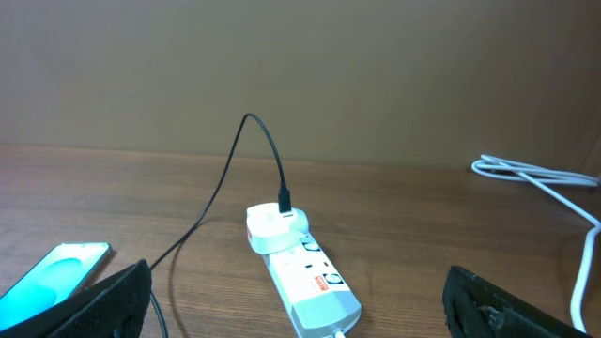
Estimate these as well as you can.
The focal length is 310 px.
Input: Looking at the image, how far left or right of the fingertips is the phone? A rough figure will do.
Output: Left by 259 mm.
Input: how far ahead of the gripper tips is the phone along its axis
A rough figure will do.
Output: 176 mm.
